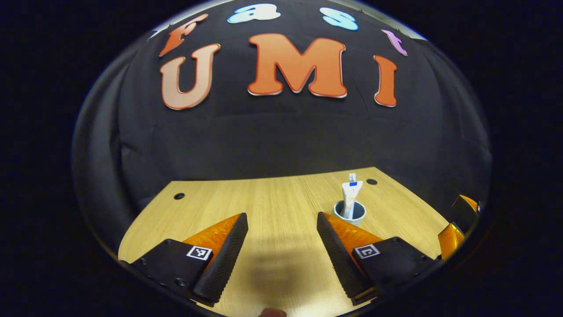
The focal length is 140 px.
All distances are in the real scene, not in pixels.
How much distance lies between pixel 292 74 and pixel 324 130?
0.251m

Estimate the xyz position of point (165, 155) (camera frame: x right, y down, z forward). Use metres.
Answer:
(-0.499, -0.032, 0.459)

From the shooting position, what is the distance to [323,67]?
356 millimetres

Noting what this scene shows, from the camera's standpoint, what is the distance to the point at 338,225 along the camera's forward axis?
12.8 centimetres

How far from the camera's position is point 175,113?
0.390m

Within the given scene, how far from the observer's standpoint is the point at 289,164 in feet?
1.767

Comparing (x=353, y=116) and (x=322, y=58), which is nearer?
(x=322, y=58)

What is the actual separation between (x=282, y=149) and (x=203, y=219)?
391mm

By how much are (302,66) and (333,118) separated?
0.772 ft

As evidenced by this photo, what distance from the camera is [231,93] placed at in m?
0.388

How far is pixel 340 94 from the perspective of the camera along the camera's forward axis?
1.359 feet

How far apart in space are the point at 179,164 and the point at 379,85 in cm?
92.2

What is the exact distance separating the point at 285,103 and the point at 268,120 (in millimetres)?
84

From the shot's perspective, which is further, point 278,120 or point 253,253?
point 278,120

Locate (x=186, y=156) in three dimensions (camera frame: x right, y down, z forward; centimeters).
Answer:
(-38.2, -2.2, 47.9)

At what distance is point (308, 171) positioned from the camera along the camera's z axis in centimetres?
56.4

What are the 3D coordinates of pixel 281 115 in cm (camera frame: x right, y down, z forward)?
(0.3, -17.6, 44.5)

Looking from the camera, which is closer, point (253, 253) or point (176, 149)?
point (253, 253)

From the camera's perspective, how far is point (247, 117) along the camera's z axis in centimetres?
43.7

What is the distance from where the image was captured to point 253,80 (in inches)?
14.70

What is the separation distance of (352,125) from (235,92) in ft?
1.475
